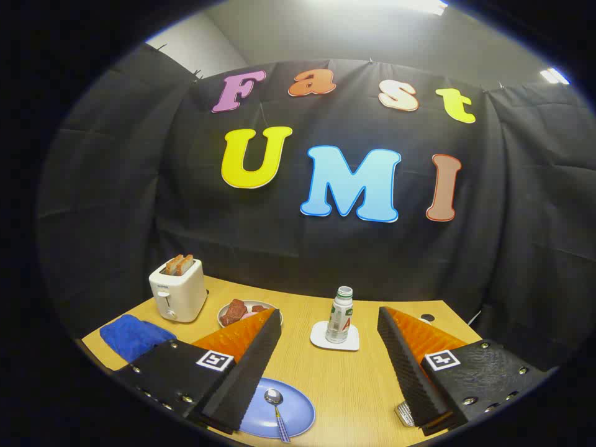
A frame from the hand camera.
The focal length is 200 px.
(1) Let me know the depth of the spot at 397,95.
Solution: 582 mm
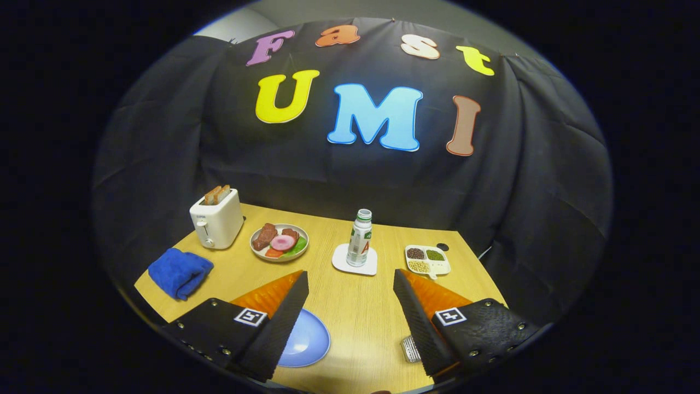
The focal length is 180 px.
(2) Let me know the depth of the spot at 493,141.
Solution: 539 mm
